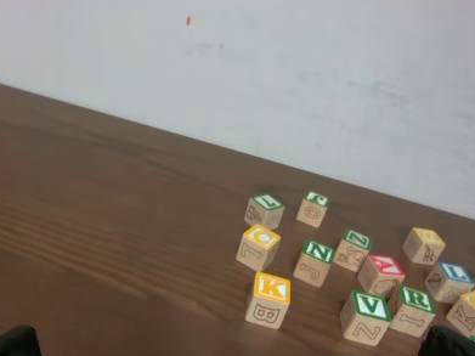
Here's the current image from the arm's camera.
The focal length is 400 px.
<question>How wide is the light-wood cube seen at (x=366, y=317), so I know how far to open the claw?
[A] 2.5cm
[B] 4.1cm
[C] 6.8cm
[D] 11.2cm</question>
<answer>B</answer>
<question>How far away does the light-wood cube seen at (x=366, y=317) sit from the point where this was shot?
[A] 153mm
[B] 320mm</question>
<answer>B</answer>
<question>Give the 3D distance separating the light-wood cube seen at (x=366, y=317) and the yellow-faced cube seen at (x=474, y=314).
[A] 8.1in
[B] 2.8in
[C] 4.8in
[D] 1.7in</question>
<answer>C</answer>
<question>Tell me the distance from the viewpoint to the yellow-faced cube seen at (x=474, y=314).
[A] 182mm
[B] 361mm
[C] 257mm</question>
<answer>B</answer>
